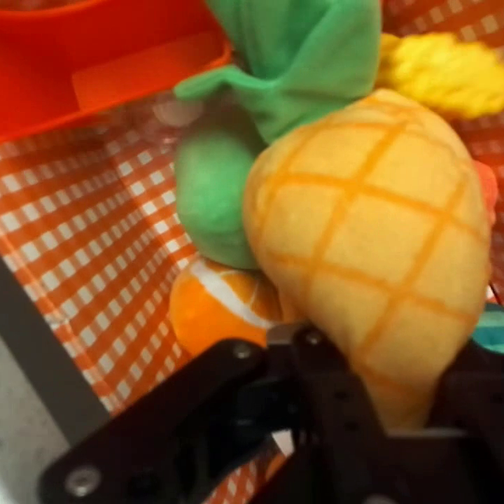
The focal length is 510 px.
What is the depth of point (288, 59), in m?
0.131
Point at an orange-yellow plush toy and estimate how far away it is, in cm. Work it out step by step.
Position in the image: (366, 225)
Opposite edges: (300, 126), (468, 340)
Apparent size = sqrt((468 - 300)^2 + (340 - 126)^2) = 272 px
Actual size: about 6.4 cm
Depth = focal length * actual size / apparent size = 510 * 6.4 / 272 = 12.0 cm
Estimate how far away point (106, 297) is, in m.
0.181
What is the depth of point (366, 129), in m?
0.119
